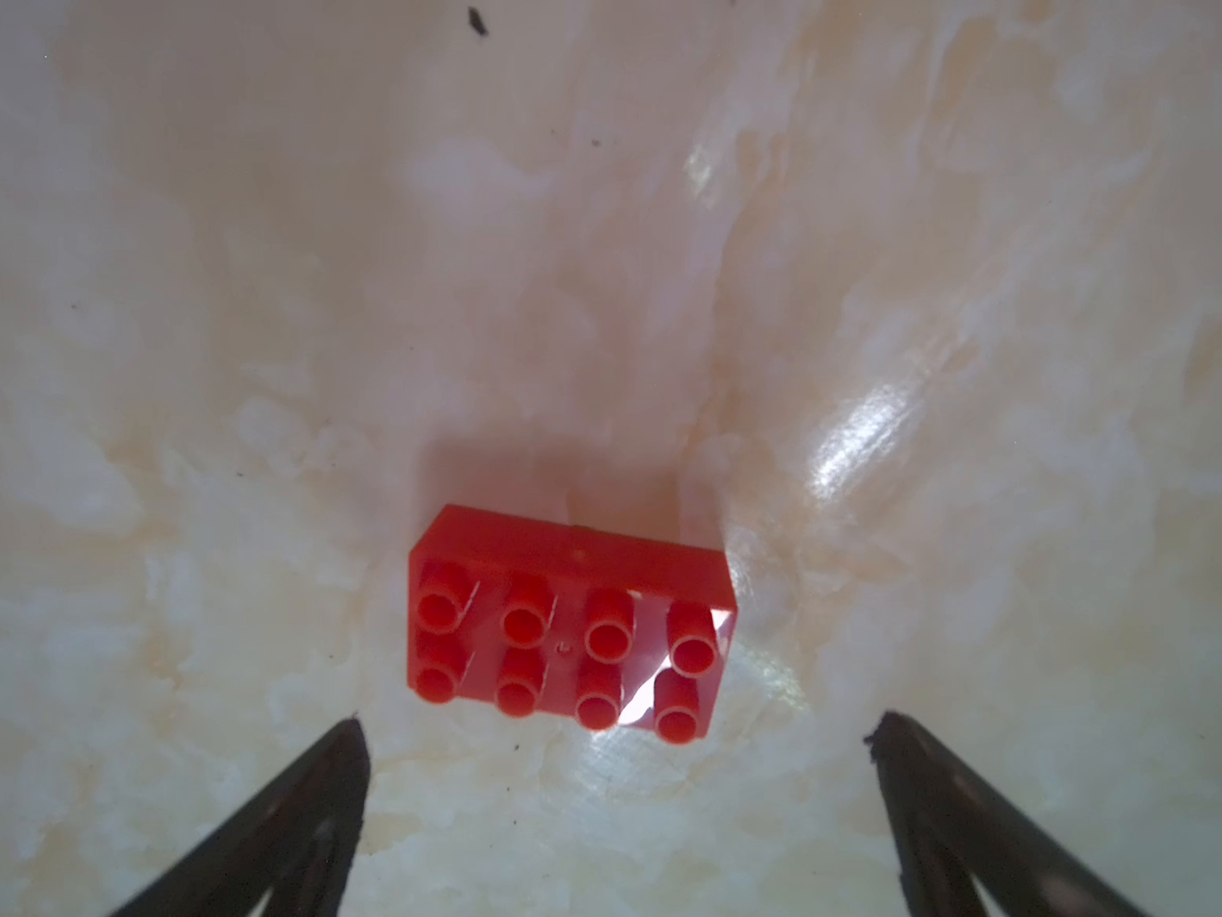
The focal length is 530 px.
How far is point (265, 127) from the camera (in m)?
0.094
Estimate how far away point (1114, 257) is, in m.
0.094
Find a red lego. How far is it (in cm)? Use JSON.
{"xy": [564, 620], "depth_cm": 10.3}
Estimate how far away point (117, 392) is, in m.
0.112
